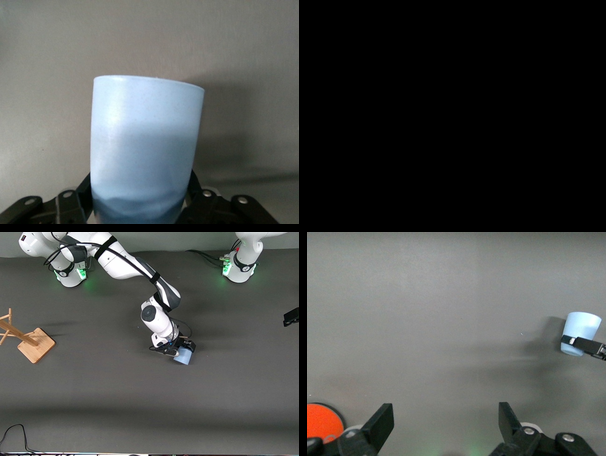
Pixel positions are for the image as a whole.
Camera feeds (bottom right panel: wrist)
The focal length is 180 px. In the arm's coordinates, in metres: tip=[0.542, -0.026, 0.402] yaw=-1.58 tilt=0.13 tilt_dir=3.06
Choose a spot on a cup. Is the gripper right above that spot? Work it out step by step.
Cup: at (581, 330)
Where the gripper would land: (456, 338)
Error right in the picture ≈ 0.321 m
Error up in the picture ≈ 0.032 m
Picture right, in the arm's axes = (cos(yaw), sin(yaw)) = (cos(-1.58), sin(-1.58)) = (-0.009, -1.000)
Picture up, in the arm's axes = (-sin(yaw), cos(yaw)) = (1.000, -0.009)
Move = error right × picture right + error up × picture up = 0.321 × (-0.009, -1.000) + 0.032 × (1.000, -0.009) = (0.029, -0.321) m
Target = tip + move = (0.542, -0.026) + (0.029, -0.321) = (0.571, -0.347) m
Length of the move = √(0.029² + (-0.321)²) = 0.322 m
Lined up (within 0.02 m)? 0.322 ≥ 0.02, so no
